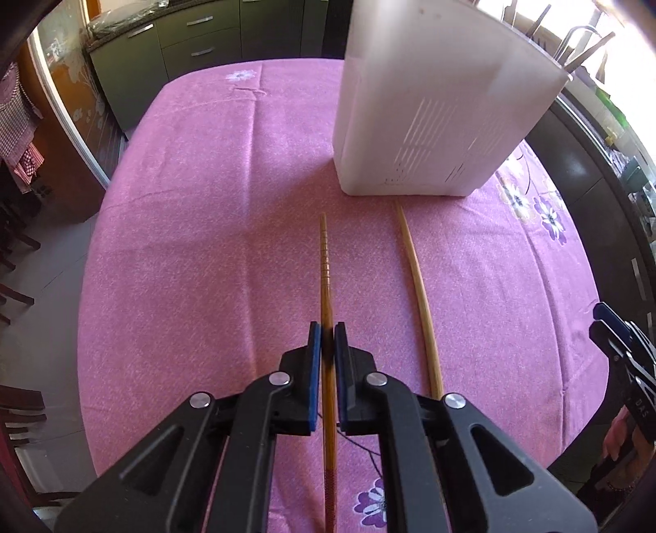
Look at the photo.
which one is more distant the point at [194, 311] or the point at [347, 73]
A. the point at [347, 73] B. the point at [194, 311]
B
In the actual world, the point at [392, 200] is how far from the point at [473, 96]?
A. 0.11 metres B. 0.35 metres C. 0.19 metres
A
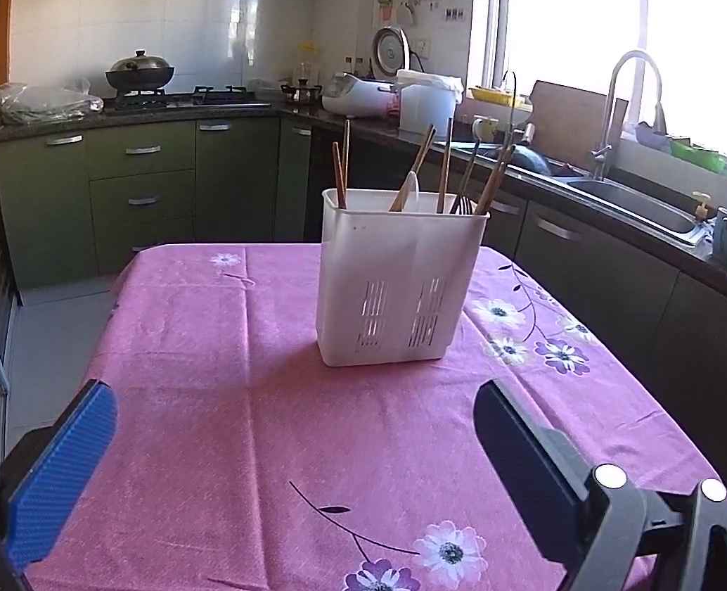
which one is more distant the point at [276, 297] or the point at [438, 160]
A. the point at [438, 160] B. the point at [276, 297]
A
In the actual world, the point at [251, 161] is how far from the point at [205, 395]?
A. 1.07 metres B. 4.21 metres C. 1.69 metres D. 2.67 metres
C
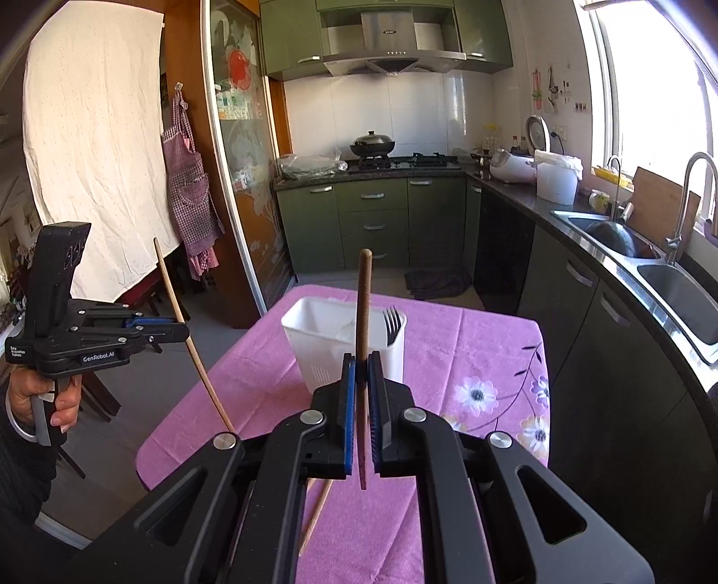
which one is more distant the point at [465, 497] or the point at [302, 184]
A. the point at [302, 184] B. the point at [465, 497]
A
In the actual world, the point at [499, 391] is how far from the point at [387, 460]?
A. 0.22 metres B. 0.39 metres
B
